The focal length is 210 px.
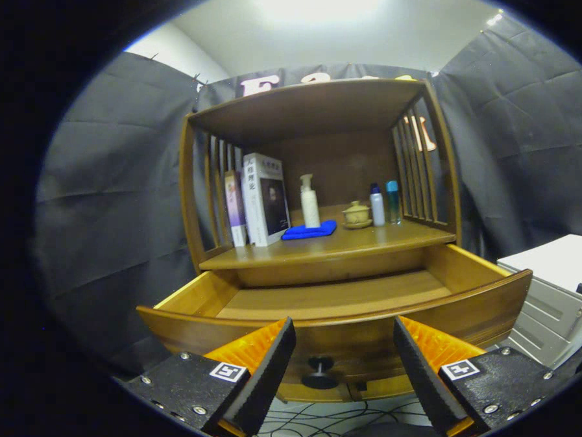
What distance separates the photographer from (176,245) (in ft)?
3.047

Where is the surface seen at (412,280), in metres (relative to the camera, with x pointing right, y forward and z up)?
(0.259, 0.389, -0.155)

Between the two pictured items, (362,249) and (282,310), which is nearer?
(362,249)

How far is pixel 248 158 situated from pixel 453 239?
1.696ft

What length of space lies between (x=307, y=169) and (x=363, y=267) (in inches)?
16.57

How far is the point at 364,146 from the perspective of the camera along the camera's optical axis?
65.9 cm

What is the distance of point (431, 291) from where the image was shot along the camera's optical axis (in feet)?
1.038

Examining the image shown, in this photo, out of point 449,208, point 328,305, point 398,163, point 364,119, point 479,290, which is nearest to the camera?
point 479,290

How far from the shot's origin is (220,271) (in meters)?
0.465

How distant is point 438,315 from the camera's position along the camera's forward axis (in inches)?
5.18

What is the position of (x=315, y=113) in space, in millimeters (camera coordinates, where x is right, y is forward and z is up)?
(46, 492, 315)

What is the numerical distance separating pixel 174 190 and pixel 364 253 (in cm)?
101.7

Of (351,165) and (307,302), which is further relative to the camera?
(351,165)

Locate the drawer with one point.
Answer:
(336, 313)

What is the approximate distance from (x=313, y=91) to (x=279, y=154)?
14.29 inches

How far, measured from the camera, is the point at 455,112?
820 millimetres

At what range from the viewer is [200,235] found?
0.448 meters

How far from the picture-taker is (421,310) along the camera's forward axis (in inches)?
5.30
